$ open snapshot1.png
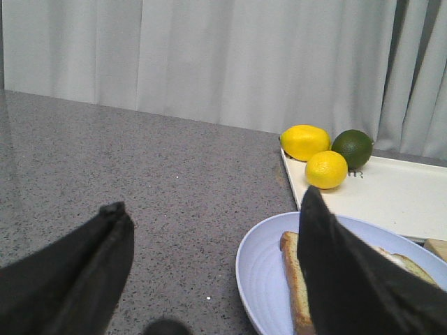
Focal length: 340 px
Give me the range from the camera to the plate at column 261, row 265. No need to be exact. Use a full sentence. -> Looking through the camera, the plate at column 261, row 265 is about 34 cm away.
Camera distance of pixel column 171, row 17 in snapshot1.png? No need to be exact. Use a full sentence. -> The camera depth at pixel column 171, row 17 in snapshot1.png is 68 cm.
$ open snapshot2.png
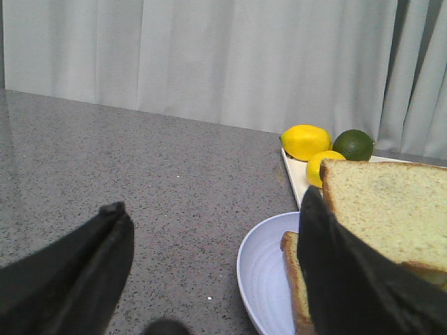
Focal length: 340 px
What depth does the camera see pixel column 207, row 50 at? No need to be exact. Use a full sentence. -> Pixel column 207, row 50 lies at roughly 70 cm from the camera.
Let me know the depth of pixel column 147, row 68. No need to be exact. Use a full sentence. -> By my estimate, pixel column 147, row 68 is 71 cm from the camera.
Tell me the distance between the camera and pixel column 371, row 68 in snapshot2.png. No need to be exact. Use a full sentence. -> From the lens, pixel column 371, row 68 in snapshot2.png is about 68 cm away.
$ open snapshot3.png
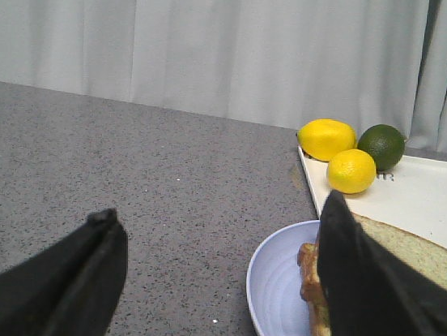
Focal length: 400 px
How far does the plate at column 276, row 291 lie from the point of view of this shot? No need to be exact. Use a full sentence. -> Relative to the camera, the plate at column 276, row 291 sits at a depth of 34 cm.
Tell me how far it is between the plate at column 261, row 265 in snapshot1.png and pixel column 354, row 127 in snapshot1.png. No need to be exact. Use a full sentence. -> The segment joining the plate at column 261, row 265 in snapshot1.png and pixel column 354, row 127 in snapshot1.png has a length of 50 cm.
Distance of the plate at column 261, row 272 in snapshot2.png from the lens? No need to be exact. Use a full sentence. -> Looking through the camera, the plate at column 261, row 272 in snapshot2.png is about 33 cm away.
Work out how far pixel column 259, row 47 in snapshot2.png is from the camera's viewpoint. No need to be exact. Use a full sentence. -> Along the camera's viewing axis, pixel column 259, row 47 in snapshot2.png is 69 cm out.
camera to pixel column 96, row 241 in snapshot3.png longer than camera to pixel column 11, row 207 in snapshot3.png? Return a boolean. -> False
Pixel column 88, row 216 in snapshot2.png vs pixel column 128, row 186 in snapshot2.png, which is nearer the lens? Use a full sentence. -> Looking at pixel column 88, row 216 in snapshot2.png and pixel column 128, row 186 in snapshot2.png, what sits nearer the lens is pixel column 88, row 216 in snapshot2.png.
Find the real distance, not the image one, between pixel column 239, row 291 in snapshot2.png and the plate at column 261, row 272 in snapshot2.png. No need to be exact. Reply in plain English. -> Straight-line distance, pixel column 239, row 291 in snapshot2.png to the plate at column 261, row 272 in snapshot2.png: 3 cm.
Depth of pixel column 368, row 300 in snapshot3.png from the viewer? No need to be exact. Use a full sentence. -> Seen from the camera, pixel column 368, row 300 in snapshot3.png lies at a depth of 9 cm.
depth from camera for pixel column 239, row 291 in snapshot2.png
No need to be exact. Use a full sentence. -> Pixel column 239, row 291 in snapshot2.png lies at roughly 31 cm from the camera.
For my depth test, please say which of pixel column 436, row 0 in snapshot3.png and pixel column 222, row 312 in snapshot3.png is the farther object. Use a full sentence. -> Given pixel column 436, row 0 in snapshot3.png and pixel column 222, row 312 in snapshot3.png, the farther one from the lens is pixel column 436, row 0 in snapshot3.png.
